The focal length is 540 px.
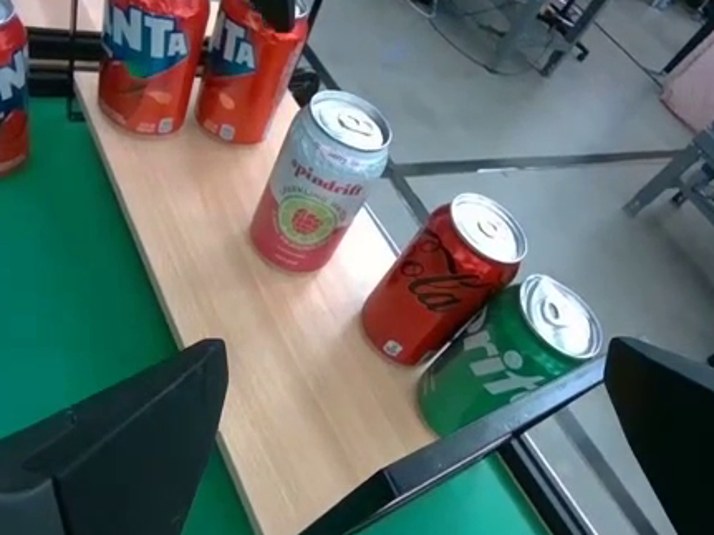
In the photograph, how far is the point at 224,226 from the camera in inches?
15.86

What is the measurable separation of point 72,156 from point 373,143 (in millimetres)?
263

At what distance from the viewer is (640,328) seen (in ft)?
6.87

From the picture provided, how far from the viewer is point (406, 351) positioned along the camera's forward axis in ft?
1.22

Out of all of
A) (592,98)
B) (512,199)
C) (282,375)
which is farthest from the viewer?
(592,98)

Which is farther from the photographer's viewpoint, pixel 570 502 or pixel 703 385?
pixel 570 502

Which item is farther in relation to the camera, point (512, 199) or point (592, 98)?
point (592, 98)

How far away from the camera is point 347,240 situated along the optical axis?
44.5 centimetres

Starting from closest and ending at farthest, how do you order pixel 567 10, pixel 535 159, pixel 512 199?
1. pixel 512 199
2. pixel 535 159
3. pixel 567 10

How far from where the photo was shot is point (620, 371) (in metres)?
0.10

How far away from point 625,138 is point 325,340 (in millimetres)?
3454

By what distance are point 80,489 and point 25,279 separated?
35.4 centimetres

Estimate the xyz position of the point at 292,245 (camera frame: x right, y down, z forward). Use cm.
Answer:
(-4.4, -1.5, 37.3)

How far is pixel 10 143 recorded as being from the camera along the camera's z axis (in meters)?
0.38

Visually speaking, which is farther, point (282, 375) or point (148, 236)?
point (148, 236)

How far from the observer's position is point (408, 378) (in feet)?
1.25

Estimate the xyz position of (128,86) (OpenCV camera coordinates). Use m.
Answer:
(-0.160, -0.126, 0.381)

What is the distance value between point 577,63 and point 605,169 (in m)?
1.27

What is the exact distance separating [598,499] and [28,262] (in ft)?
5.28

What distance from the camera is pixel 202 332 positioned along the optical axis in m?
0.34

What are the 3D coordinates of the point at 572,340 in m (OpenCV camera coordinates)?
(0.118, 0.040, 0.289)

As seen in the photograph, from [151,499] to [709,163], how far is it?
2.94 meters

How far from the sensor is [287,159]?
339 millimetres
